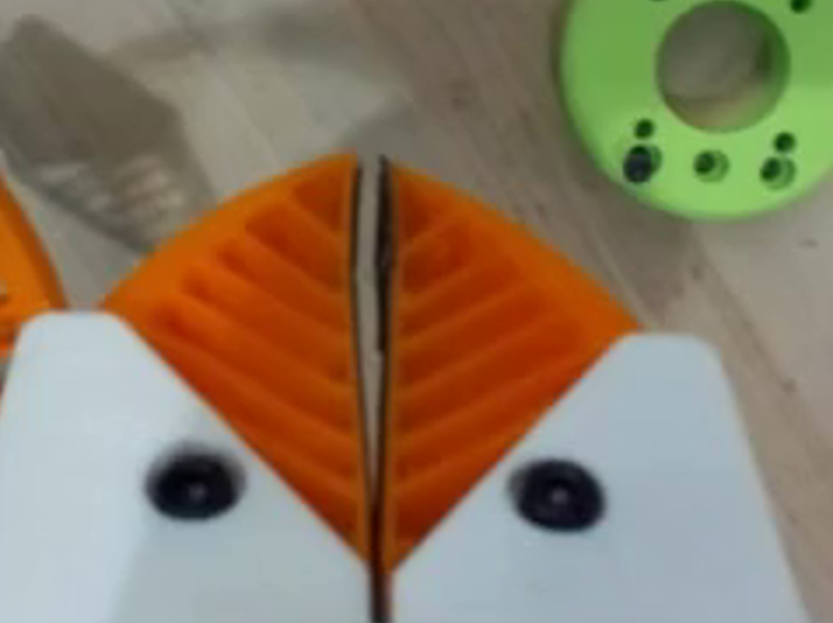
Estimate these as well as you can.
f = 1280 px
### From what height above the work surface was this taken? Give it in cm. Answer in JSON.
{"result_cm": 38.5}

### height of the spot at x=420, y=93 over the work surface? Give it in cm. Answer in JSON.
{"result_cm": 0.0}

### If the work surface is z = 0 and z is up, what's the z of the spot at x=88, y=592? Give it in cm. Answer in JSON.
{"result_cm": 30.3}

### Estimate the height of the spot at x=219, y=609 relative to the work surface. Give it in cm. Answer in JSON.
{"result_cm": 30.4}

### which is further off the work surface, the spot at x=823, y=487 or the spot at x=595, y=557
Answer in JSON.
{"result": "spot at x=595, y=557"}

